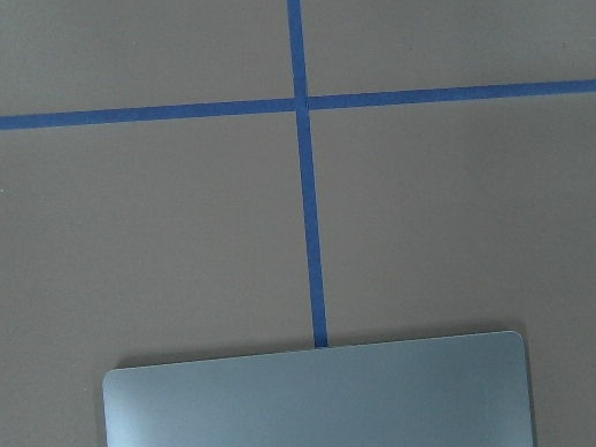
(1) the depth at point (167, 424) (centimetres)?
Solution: 37.1 cm from the camera.
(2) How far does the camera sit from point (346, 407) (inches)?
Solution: It's about 14.7 in away.
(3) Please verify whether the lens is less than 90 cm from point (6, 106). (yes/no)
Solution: yes
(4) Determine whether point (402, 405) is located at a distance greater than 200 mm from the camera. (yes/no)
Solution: yes
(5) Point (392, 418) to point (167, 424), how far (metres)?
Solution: Approximately 0.159 m.
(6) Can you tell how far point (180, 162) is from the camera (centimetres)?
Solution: Around 39.1 cm.
